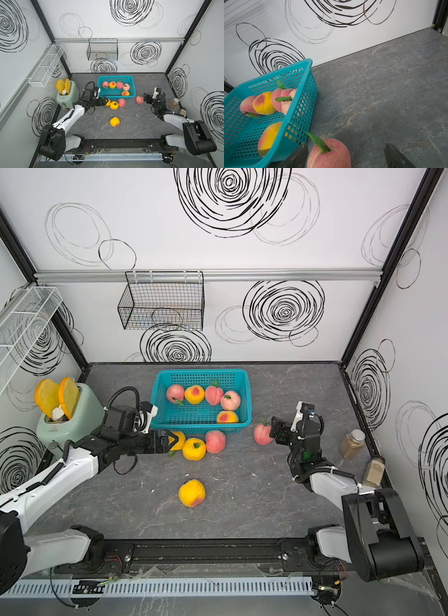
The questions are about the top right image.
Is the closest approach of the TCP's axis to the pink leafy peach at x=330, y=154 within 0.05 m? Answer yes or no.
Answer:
no
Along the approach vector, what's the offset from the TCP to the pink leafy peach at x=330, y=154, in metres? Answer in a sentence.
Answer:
The gripper's remaining advance to be level with the pink leafy peach at x=330, y=154 is 0.020 m.
